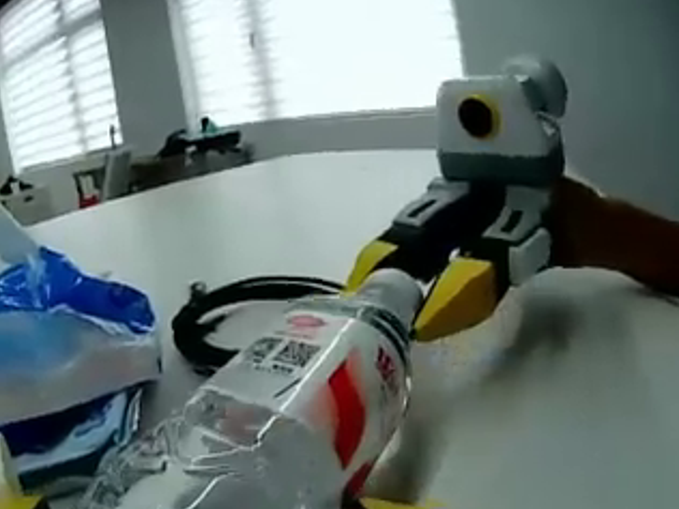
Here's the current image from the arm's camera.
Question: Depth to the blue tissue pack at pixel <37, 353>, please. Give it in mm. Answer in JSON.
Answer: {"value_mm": 157}

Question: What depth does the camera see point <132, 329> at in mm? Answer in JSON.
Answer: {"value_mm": 193}

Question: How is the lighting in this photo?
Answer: Bright daylight comes through the windows, which look washed out, while the rest of the room is dimmer.

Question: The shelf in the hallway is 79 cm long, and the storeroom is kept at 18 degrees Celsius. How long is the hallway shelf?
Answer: The hallway shelf is 79 cm long.

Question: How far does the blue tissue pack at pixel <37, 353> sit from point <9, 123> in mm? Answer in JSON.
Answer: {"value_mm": 5075}

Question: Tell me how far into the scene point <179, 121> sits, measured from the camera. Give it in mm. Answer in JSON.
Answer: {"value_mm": 2904}

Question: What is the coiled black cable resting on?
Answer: The coiled black cable is resting on the white table.

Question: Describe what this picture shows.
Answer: A gripper with yellow tips is at the neck of a clear plastic bottle over a white table, with a blue and white plastic package and a coiled black cable nearby and bright windows behind.

